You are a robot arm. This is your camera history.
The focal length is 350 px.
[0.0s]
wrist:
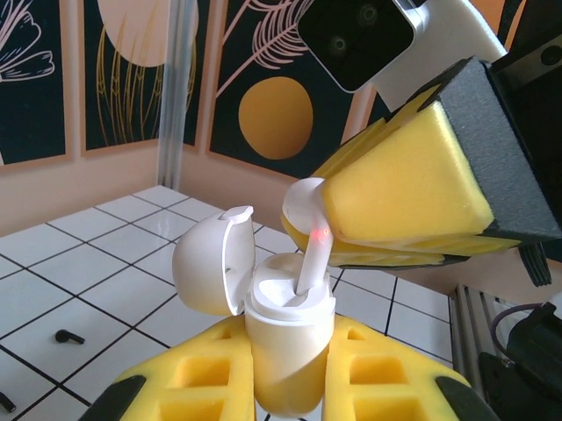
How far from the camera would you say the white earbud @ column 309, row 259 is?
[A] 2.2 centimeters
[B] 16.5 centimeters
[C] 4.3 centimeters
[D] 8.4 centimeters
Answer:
[D] 8.4 centimeters
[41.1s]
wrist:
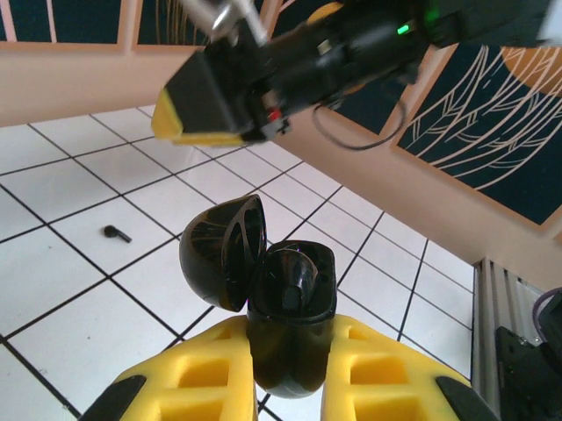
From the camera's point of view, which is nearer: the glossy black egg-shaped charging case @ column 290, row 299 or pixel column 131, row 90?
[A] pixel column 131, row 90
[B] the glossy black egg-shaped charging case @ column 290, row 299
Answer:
[B] the glossy black egg-shaped charging case @ column 290, row 299
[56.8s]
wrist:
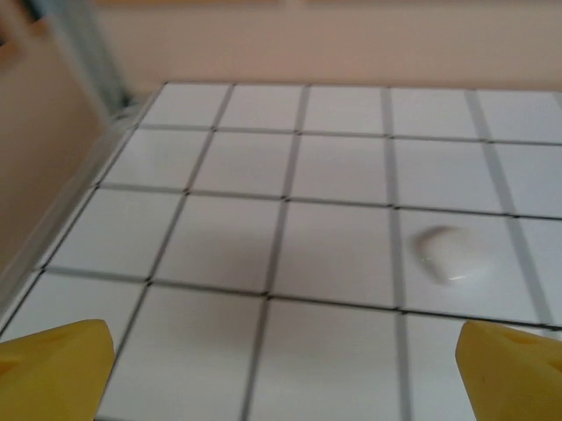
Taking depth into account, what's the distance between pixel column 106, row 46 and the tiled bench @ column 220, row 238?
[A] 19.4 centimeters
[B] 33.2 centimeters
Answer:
[B] 33.2 centimeters
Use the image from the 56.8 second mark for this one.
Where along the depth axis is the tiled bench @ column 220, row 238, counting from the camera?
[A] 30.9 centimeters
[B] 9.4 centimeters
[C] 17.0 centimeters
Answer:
[A] 30.9 centimeters
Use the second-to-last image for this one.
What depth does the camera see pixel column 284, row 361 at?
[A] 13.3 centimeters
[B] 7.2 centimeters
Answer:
[B] 7.2 centimeters
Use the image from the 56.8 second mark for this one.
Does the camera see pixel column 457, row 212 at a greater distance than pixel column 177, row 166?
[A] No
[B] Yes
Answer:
[A] No
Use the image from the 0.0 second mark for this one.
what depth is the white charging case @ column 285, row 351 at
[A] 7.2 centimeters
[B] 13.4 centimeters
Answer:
[A] 7.2 centimeters
